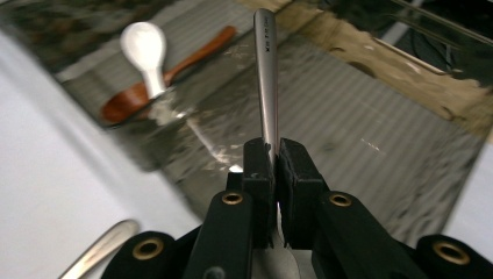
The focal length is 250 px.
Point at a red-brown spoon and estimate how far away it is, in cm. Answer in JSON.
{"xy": [127, 101], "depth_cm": 24.0}
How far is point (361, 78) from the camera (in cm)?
28.4
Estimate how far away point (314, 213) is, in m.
0.071
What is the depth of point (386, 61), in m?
0.277
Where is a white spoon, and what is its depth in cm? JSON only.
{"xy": [142, 40], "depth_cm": 27.7}
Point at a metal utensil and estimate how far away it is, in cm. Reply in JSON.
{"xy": [123, 229], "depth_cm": 19.4}
